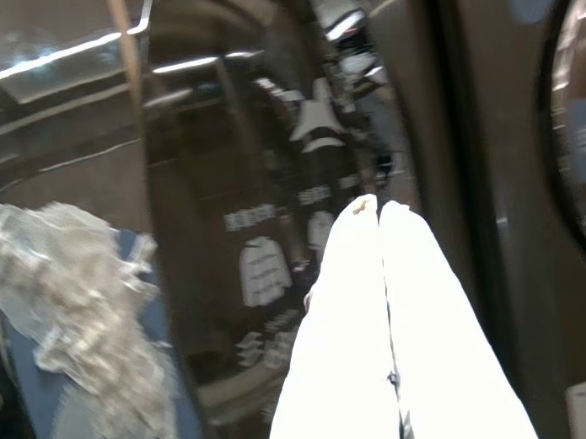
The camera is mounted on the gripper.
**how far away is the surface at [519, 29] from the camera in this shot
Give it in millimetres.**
Looks like 604 millimetres.

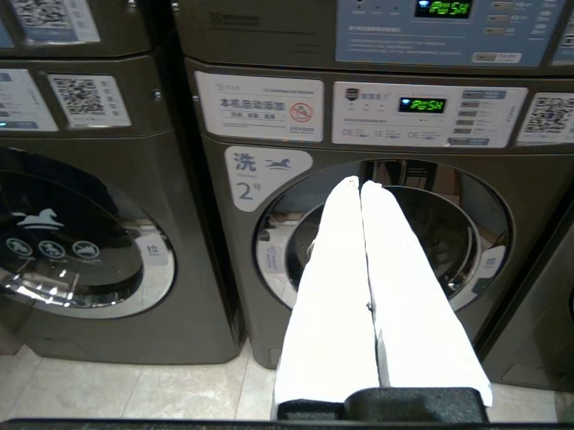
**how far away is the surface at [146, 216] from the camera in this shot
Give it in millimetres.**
Looks like 820 millimetres.

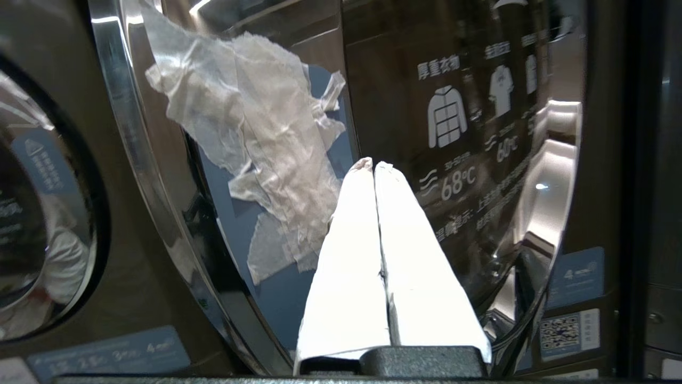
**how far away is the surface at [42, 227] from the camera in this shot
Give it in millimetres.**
Looks like 519 millimetres.

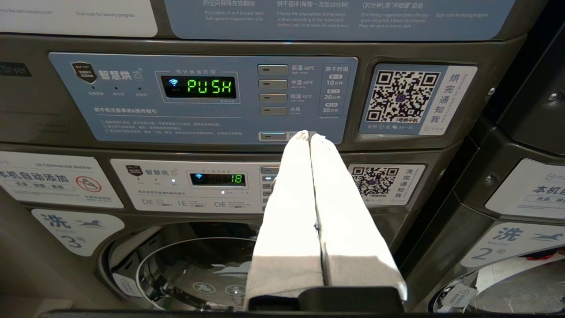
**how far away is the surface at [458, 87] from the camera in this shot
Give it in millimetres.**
Looks like 290 millimetres.

